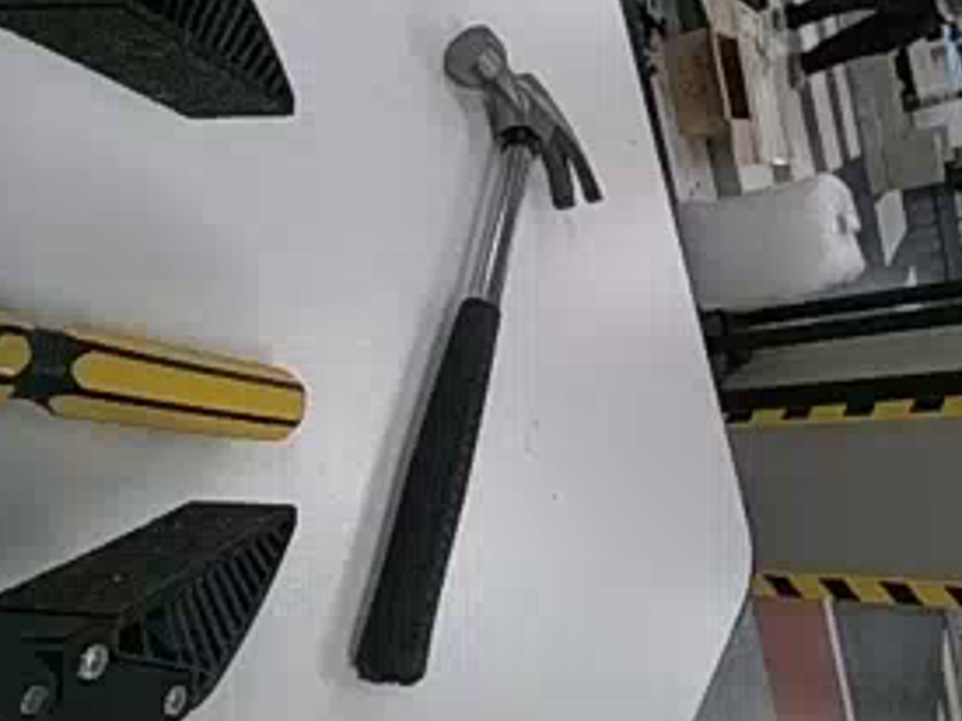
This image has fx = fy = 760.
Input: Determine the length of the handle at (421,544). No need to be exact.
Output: approx. 13 cm
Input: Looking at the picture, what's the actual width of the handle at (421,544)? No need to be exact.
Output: approx. 2 cm
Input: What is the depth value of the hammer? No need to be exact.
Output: approx. 33 cm
